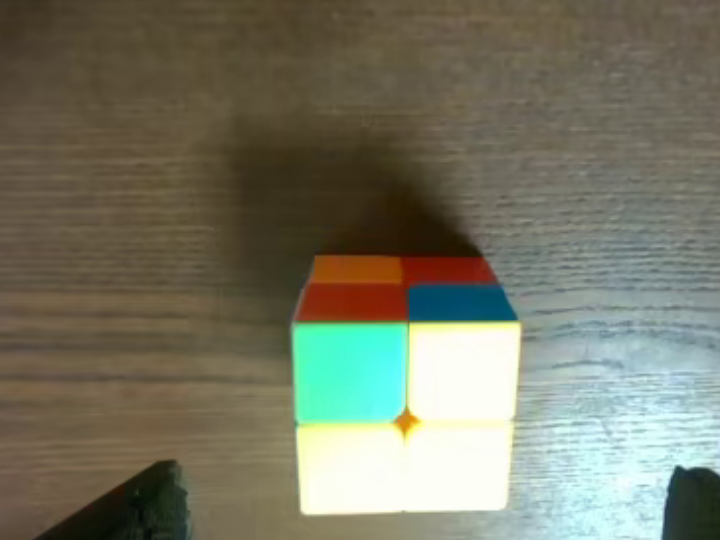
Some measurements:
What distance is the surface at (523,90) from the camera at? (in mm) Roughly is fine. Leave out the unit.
173

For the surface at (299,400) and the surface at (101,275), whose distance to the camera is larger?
surface at (101,275)

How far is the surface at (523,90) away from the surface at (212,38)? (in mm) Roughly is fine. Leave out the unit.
84

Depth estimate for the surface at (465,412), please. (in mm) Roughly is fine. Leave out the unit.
145

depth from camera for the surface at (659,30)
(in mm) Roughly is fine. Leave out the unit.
167

